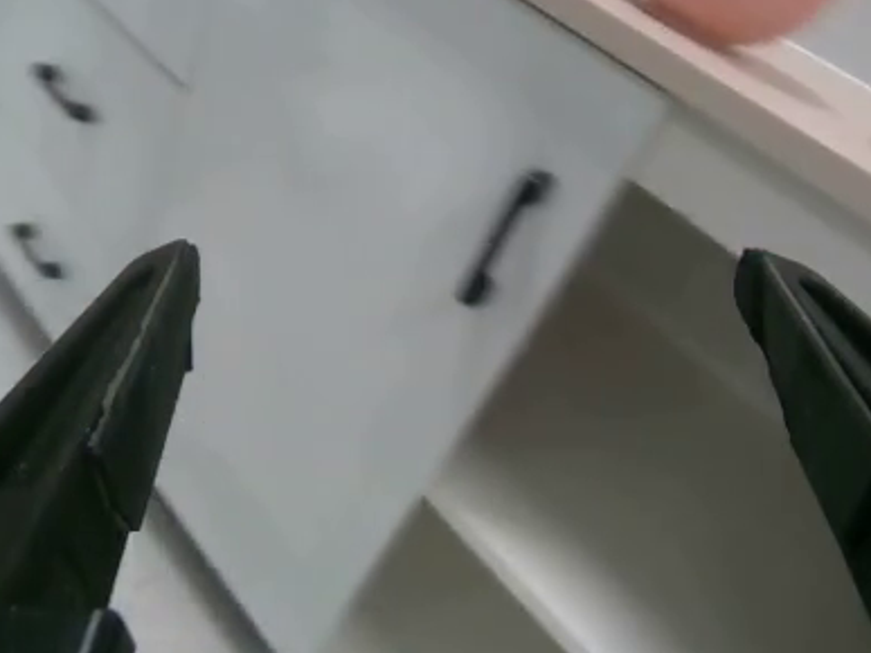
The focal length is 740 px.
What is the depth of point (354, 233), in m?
0.569
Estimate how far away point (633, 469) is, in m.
0.725
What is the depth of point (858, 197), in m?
0.345
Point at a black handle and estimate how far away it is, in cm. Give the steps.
Location: (534, 188)
Edges: (464, 305), (543, 171)
Apparent size = sqrt((543 - 464)**2 + (305 - 171)**2) = 156 px
Actual size ~ 10.3 cm
Distance = focal length * actual size / apparent size = 740 * 10.3 / 156 = 48.9 cm
